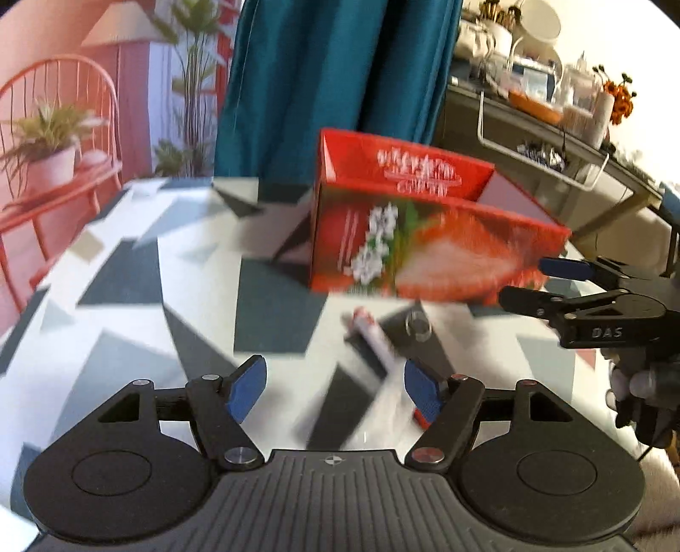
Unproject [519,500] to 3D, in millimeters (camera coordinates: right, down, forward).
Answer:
(34, 39, 41)

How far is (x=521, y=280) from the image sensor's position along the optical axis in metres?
0.344

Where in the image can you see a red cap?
(422, 419)

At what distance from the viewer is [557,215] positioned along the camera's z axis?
42.84 inches

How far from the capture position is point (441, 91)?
1.827 ft

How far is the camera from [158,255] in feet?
1.151

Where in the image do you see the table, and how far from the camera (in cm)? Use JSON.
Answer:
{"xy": [128, 289], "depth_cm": 29.7}

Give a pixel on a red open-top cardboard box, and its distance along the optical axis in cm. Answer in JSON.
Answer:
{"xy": [429, 251], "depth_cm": 31.3}

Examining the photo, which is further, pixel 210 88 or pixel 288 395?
pixel 210 88

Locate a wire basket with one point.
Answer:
(540, 145)

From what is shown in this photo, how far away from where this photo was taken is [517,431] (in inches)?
2.38

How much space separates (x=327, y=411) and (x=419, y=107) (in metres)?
0.559

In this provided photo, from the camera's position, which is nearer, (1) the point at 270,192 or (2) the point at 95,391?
(2) the point at 95,391

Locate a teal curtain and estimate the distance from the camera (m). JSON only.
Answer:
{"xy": [332, 85], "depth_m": 0.450}

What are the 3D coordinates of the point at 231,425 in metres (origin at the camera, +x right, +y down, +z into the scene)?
(-0.025, 0.034, 0.070)

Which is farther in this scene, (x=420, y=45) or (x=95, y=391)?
(x=420, y=45)

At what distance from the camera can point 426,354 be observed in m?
0.300

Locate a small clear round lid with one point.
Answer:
(417, 326)

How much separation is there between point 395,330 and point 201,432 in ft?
0.874

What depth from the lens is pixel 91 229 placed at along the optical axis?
373mm

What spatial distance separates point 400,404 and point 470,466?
0.200m

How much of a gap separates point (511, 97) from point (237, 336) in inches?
29.24

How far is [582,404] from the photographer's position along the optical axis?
26.3 centimetres
